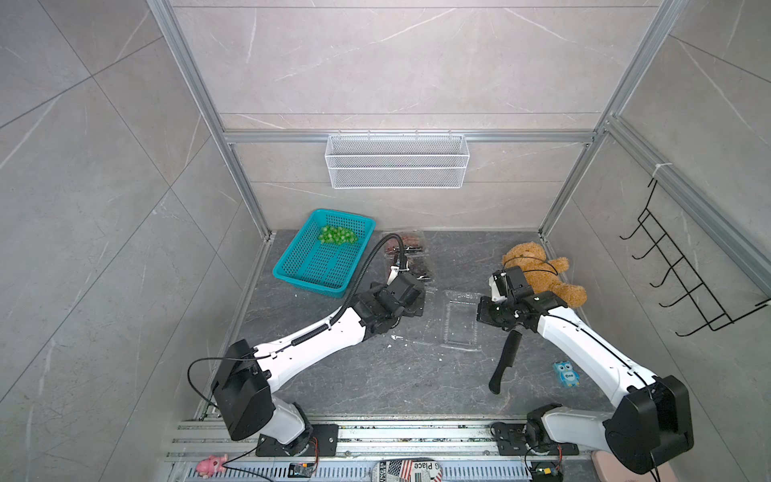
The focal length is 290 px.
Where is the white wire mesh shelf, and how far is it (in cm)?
(349, 166), 95.5 cm
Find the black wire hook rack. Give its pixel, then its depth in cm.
(696, 284), 63.2 cm
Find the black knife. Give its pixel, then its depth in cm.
(494, 385), 83.8 cm
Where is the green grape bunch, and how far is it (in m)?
(335, 234), 1.155 m
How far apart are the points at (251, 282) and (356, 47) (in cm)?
86.6
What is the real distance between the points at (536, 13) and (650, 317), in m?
0.834
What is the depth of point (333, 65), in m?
0.787
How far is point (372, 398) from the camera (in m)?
0.823
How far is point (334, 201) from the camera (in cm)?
115.1
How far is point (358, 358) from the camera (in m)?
0.893
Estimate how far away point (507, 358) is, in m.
0.891
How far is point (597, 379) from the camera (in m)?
0.475
